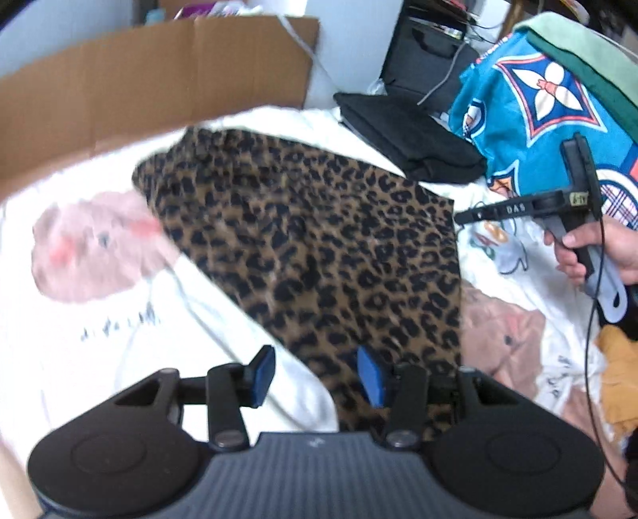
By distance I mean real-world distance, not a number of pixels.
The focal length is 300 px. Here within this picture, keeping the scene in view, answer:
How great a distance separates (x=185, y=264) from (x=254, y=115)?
12.99 inches

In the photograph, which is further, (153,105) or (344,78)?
(344,78)

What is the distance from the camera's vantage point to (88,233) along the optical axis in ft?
0.799

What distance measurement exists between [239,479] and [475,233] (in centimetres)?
41.4

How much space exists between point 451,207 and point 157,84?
1.811ft

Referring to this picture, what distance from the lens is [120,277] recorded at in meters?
0.230

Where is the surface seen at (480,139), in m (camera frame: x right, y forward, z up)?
(0.332, 0.485, 0.289)

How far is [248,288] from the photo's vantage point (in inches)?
9.35

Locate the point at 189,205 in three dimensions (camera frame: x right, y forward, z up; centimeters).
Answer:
(-12.5, 26.6, 7.5)

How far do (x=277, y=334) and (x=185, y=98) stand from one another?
0.509 metres

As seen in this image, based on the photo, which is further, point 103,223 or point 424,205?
point 424,205

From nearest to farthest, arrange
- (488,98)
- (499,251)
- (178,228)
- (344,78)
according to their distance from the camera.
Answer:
(178,228)
(499,251)
(488,98)
(344,78)

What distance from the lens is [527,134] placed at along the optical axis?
395 mm

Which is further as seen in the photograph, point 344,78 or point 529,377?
point 344,78

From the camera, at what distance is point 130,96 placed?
392mm

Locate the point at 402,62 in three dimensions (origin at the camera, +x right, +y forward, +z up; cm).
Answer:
(26.1, 69.5, 66.6)

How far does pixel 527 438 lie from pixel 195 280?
0.255 metres

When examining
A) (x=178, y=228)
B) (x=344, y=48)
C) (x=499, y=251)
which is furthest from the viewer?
(x=344, y=48)

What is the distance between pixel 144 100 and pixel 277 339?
52.5 cm

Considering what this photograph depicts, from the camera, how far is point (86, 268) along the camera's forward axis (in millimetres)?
223

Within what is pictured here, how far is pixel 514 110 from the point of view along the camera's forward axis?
39.1cm

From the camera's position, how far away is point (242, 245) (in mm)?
259

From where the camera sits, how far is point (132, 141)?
1.143 ft
